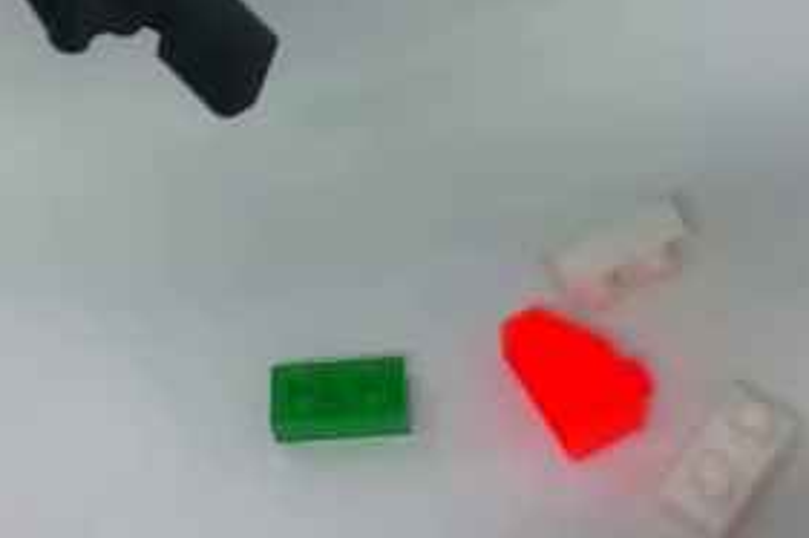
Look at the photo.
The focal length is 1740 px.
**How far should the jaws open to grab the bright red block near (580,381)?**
2.3 cm.

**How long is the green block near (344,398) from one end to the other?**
3.1 cm.

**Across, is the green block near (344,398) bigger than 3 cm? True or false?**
False.

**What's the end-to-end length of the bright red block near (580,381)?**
3.5 cm.

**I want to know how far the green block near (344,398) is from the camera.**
39.5 cm.

